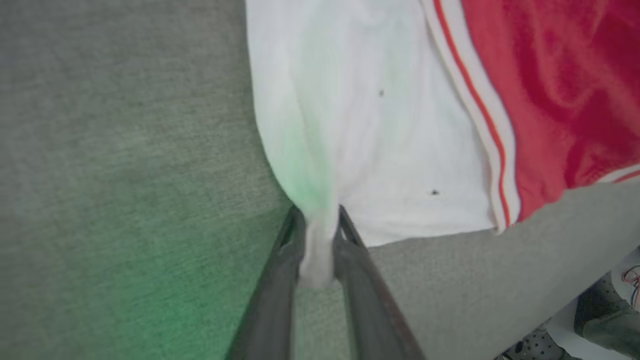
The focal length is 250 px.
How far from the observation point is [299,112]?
0.085m

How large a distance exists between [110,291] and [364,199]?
0.300ft

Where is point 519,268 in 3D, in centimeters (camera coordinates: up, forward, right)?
(-5.5, 13.7, 11.6)

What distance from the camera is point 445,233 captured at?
114 mm

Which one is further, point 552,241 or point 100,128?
point 552,241

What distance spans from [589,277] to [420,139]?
0.187m

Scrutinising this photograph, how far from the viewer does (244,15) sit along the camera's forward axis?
0.078 metres

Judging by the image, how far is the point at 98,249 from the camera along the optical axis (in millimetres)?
72

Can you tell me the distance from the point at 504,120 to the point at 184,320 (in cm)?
15.8

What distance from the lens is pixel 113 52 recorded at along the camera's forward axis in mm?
68

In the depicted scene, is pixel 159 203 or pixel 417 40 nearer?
pixel 159 203

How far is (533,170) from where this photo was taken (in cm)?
12.3

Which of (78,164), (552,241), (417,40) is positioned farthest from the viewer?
(552,241)

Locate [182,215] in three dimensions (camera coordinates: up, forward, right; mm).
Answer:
(-13, 78, -43)

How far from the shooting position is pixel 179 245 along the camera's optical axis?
0.079 metres

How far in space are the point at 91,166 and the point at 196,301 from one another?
0.176ft

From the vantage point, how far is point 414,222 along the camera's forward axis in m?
0.108

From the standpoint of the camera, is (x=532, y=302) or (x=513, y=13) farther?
(x=532, y=302)

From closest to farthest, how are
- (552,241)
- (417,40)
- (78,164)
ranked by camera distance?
(78,164)
(417,40)
(552,241)

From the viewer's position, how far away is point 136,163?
7.3cm

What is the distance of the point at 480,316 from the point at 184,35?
0.186 meters

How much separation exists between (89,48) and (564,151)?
0.713 feet

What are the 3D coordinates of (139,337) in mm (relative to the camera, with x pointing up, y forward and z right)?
(-55, 79, -60)
